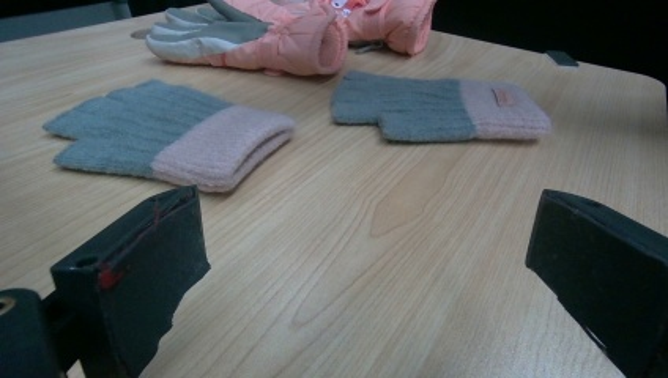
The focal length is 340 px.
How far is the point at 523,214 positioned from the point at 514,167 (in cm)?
4.6

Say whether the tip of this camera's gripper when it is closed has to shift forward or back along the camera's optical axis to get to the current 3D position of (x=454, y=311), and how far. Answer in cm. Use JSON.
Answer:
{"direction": "forward", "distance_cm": 2.5}

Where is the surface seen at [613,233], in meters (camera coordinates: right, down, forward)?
(0.055, 0.009, 0.066)

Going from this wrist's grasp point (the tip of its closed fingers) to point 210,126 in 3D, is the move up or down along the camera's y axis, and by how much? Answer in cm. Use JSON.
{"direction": "up", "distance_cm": 4.5}

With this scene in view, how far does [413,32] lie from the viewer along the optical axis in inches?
13.49

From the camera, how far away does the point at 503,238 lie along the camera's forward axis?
170 mm

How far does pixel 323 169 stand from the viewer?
0.209 meters

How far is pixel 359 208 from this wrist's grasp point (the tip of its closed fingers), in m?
0.071

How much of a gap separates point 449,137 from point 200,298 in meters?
0.184

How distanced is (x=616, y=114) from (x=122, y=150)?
376 millimetres

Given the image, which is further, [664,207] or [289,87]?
[289,87]

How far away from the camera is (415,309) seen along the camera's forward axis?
138mm

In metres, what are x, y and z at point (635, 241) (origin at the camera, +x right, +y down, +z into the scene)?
(0.057, 0.010, 0.063)

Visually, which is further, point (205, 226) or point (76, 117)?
point (76, 117)

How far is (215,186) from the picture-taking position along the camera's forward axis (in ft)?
0.601

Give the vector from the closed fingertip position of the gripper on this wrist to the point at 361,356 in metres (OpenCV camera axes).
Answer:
(0.000, 0.054, 0.010)

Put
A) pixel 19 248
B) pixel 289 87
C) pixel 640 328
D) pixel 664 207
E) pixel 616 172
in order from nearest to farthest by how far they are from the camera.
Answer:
pixel 640 328
pixel 19 248
pixel 664 207
pixel 616 172
pixel 289 87

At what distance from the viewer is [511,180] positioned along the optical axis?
0.207 meters

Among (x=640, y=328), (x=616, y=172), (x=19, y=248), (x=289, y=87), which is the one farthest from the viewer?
(x=289, y=87)

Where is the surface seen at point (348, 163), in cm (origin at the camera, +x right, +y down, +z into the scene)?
(1.0, -1.6, 21.6)

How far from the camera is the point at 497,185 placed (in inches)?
7.98

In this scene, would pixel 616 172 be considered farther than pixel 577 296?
Yes

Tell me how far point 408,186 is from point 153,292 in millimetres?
154

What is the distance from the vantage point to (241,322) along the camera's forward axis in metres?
0.131

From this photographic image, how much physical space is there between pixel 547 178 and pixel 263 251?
176mm

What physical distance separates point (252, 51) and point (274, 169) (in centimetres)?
15.2

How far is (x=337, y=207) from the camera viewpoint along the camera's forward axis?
0.184 metres
